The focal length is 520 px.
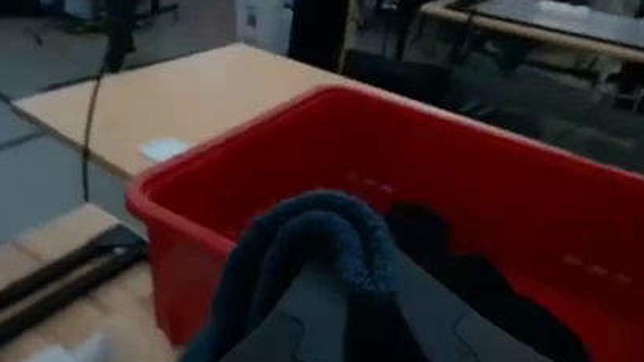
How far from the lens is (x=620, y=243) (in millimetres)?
669

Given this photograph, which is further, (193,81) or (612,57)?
(612,57)

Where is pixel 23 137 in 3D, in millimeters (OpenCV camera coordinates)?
(-1580, -230, 2655)

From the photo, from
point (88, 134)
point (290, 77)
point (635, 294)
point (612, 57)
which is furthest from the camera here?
point (612, 57)

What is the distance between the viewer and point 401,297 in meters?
0.078

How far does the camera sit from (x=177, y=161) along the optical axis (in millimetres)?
575

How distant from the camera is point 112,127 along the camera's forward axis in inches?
40.91

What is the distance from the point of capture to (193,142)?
1032mm

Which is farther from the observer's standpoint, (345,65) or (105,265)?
(345,65)

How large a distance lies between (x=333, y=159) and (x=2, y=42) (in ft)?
12.695

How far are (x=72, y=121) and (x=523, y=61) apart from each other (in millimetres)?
2465

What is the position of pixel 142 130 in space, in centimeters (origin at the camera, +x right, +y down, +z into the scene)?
(-36.9, -10.2, 104.3)

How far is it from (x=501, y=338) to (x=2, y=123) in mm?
3239

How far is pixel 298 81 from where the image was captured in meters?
1.397

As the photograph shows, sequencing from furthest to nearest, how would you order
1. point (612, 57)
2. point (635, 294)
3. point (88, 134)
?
point (612, 57) → point (88, 134) → point (635, 294)

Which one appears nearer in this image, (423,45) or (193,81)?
(193,81)

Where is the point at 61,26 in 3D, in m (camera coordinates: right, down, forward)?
(-2.145, -1.273, 4.128)

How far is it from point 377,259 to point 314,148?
2.290 feet

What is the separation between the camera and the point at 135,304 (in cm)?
69.5

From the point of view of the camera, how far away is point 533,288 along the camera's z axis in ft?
2.371

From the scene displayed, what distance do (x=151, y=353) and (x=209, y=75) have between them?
868 millimetres

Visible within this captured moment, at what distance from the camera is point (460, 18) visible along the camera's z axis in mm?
2471

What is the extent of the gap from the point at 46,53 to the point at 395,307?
4.189 m
